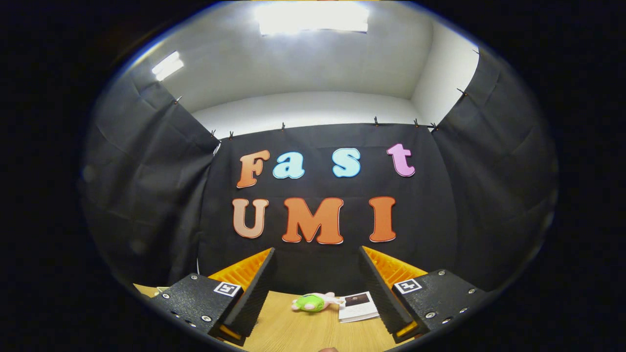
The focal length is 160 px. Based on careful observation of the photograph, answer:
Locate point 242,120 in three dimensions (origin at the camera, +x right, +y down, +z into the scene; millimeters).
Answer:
(-1176, -1127, 2160)

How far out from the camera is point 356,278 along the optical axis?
716mm

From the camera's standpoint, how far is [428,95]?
5.405 feet

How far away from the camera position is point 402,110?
211.9 centimetres

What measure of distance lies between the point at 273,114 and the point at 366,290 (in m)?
2.571

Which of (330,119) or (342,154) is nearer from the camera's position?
(342,154)

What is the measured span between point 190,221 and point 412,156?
1743 mm

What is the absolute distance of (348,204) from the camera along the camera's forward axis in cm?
93.6

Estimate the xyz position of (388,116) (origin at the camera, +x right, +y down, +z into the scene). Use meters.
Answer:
(1.063, -1.135, 2.062)

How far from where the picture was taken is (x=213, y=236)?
37.08 inches

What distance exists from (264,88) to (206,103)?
4.246 ft

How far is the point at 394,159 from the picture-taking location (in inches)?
40.48

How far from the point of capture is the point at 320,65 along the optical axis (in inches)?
69.80

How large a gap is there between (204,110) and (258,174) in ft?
9.582

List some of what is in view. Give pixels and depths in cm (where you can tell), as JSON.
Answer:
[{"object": "wooden table", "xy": [302, 332]}, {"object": "little plush toy", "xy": [313, 301], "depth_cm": 44.4}]

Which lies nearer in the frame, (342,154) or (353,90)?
(342,154)

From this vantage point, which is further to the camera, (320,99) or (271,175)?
(320,99)

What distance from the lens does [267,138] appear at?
1373 mm
